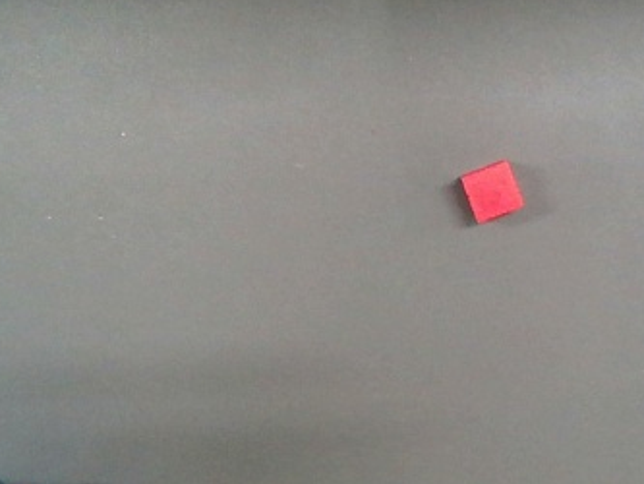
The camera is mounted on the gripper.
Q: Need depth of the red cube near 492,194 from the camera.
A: 55.1 centimeters.
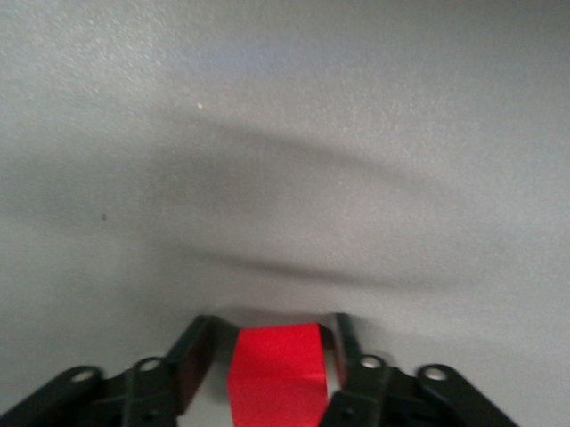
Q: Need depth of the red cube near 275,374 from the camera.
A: 12.3 centimeters.
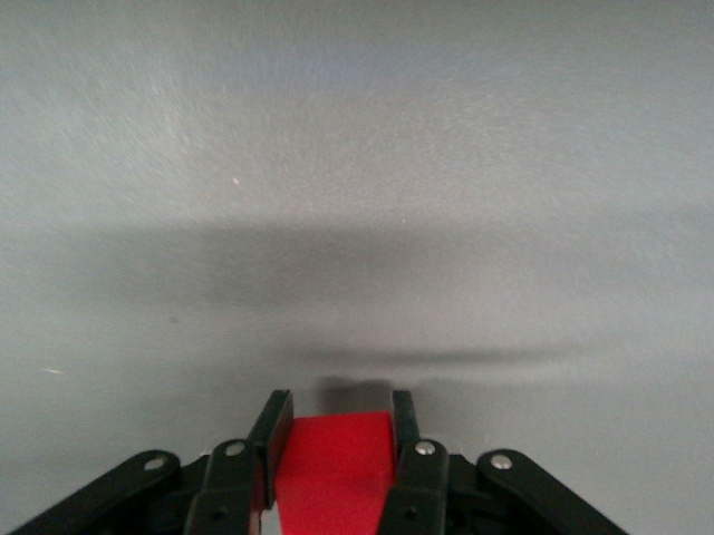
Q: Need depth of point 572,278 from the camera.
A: 16.0 centimeters.
